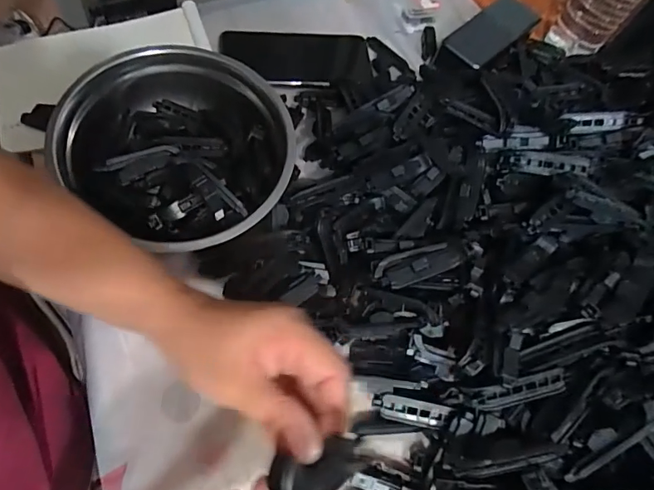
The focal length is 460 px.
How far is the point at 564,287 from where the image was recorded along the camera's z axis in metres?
0.360

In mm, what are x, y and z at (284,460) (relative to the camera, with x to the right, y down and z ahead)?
(-20, 97, 204)

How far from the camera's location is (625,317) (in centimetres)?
33.9

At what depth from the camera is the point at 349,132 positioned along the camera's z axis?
1.452 ft

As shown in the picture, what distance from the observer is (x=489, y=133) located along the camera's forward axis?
1.507 ft

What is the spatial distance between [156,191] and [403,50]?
33.6 centimetres

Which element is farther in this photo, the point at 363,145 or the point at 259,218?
the point at 363,145

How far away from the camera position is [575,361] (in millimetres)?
349

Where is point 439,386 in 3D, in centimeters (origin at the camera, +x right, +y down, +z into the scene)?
(8.8, 11.4, 38.2)

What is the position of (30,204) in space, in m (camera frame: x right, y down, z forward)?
(-0.182, -0.025, 0.265)

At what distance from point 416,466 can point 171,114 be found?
1.234 ft

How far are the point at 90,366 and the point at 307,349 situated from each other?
0.742 feet

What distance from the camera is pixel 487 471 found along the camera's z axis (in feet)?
1.092

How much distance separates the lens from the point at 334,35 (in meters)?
0.544

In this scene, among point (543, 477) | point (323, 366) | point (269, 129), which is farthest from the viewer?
point (269, 129)

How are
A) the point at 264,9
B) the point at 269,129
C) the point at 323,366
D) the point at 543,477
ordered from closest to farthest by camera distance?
1. the point at 323,366
2. the point at 543,477
3. the point at 269,129
4. the point at 264,9

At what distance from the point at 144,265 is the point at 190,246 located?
93 millimetres

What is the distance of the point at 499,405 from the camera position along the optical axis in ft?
1.103

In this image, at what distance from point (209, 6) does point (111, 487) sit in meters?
0.514

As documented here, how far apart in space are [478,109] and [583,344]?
235 mm

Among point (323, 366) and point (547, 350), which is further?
point (547, 350)

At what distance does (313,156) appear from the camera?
465mm

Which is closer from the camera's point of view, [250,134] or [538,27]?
[250,134]
